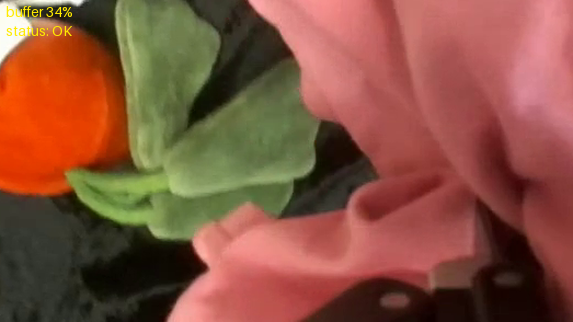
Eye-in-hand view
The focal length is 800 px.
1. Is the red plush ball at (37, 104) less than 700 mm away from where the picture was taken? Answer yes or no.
yes
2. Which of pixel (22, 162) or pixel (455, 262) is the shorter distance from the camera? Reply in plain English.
Pixel (455, 262) is closer.
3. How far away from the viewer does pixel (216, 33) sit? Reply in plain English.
Somewhere near 384 mm.
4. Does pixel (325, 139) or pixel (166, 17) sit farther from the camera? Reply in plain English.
Pixel (325, 139), by depth.
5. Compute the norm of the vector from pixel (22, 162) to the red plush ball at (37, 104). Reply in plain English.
Straight line: 26 mm.
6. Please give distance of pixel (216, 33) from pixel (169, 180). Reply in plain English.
Close to 75 mm.
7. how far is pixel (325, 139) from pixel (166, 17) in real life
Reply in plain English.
roughly 104 mm
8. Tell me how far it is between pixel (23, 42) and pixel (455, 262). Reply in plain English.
Estimated: 244 mm.
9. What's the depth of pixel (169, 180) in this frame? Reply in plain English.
Maybe 356 mm.
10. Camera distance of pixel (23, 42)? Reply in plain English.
The camera is 334 mm from pixel (23, 42).
